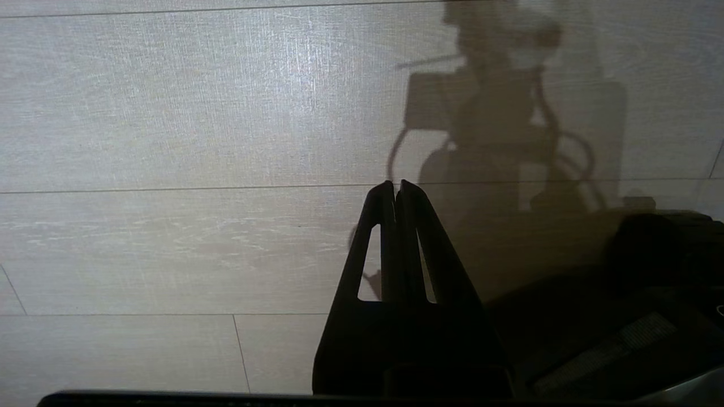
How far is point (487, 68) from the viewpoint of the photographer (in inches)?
15.48

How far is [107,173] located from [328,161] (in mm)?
276

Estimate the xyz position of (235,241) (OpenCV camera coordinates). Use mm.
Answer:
(-169, 48, 484)

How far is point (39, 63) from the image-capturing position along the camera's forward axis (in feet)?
1.321

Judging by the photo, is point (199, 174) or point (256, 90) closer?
point (256, 90)

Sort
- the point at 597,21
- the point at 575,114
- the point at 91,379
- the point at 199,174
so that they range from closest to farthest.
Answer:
1. the point at 597,21
2. the point at 575,114
3. the point at 199,174
4. the point at 91,379

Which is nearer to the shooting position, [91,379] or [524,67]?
[524,67]

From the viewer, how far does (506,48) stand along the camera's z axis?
384mm

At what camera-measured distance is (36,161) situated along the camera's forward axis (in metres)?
0.450

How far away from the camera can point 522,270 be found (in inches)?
19.33

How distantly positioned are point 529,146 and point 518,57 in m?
0.099

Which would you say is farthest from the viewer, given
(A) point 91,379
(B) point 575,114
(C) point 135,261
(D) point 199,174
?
(A) point 91,379

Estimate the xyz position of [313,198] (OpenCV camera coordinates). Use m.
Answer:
(-0.062, -0.008, 0.456)

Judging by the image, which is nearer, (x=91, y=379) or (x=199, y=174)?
(x=199, y=174)

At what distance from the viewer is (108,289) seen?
526 millimetres

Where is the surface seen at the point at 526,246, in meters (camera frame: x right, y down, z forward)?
(0.211, 0.054, 0.476)

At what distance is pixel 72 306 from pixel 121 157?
0.881ft

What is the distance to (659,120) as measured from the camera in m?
0.409

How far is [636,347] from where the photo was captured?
10.77 inches

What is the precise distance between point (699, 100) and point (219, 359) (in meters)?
0.712

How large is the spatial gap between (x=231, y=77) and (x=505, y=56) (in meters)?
0.293

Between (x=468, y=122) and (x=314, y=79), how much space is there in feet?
0.583

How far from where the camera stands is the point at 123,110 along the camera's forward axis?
1.378ft
